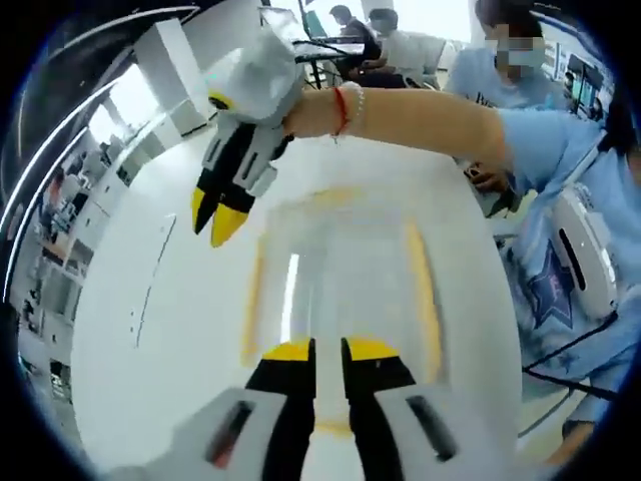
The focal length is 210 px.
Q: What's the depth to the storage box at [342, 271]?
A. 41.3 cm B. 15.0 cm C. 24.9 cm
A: C
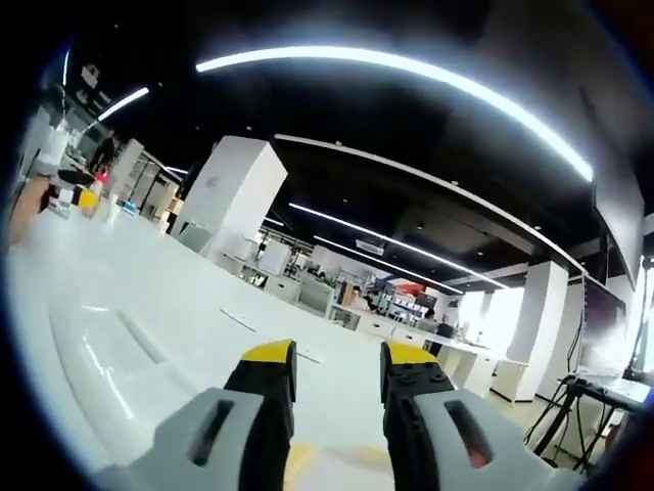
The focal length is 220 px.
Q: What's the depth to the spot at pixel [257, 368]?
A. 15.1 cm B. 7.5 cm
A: B
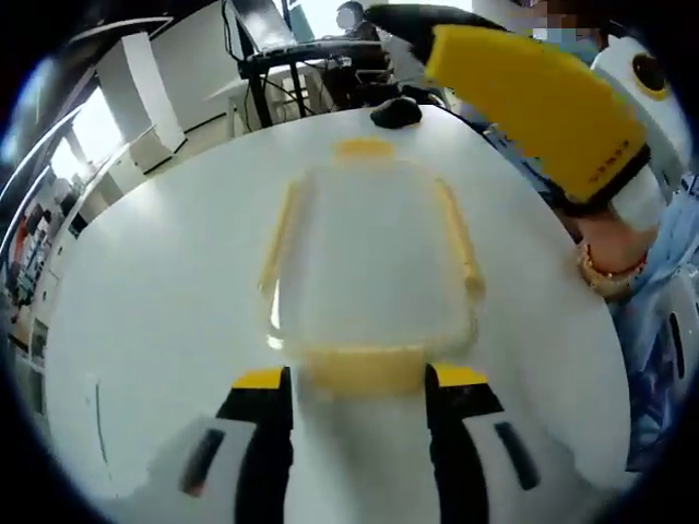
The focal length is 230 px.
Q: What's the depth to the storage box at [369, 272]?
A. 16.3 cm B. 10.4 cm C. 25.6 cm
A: A
